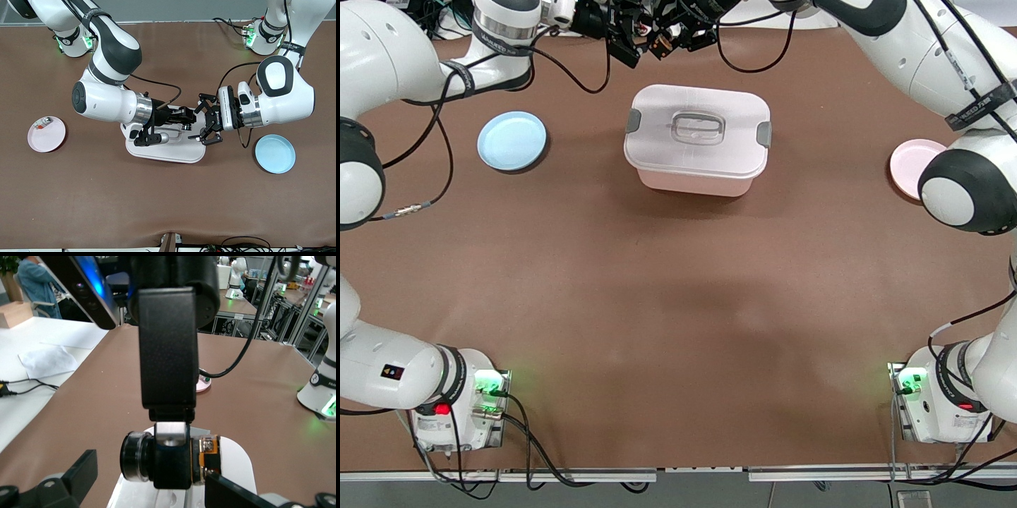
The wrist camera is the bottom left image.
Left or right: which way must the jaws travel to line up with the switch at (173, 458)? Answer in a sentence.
To bring the tool in line with the switch at (173, 458), nudge it right.
